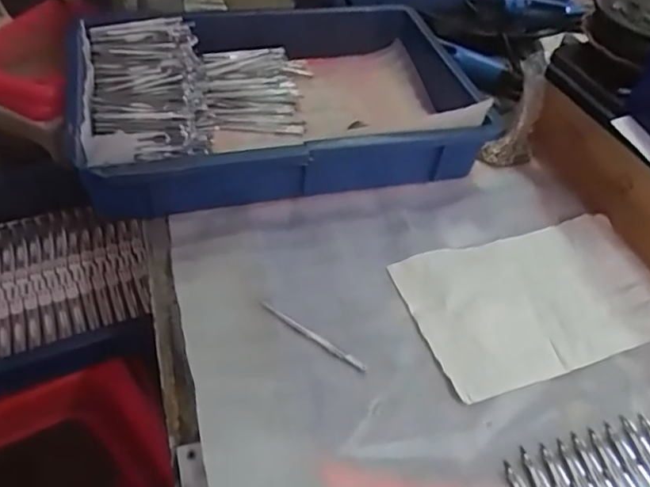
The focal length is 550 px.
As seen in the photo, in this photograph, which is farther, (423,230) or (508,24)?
(508,24)

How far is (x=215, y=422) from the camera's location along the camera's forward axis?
1.293 ft

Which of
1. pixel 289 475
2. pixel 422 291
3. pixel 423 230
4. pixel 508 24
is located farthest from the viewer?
pixel 508 24

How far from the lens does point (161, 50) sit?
622 mm

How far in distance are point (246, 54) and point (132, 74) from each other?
0.551 feet

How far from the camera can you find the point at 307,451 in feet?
1.293

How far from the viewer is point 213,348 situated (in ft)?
1.440

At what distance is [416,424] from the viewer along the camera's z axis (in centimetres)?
42.3

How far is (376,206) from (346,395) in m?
0.225

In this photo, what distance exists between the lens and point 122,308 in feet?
2.223

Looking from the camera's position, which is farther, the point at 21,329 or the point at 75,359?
the point at 21,329

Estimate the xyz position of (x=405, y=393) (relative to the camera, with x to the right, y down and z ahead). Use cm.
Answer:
(6.5, 12.1, 44.2)

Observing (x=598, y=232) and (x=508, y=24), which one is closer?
(x=598, y=232)

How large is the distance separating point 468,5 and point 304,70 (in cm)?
28.2

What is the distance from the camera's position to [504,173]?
0.644 m

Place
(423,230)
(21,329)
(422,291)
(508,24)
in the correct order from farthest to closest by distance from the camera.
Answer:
(508,24)
(21,329)
(423,230)
(422,291)

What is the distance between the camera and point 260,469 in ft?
1.220

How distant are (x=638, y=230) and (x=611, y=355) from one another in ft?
0.542

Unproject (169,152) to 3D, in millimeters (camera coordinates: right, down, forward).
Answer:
(-147, -86, 520)

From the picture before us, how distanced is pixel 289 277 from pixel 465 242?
0.616 feet

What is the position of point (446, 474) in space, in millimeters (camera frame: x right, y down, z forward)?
(89, 169, 398)

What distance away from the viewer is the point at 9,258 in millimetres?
698

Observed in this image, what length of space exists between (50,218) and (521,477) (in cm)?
67.0
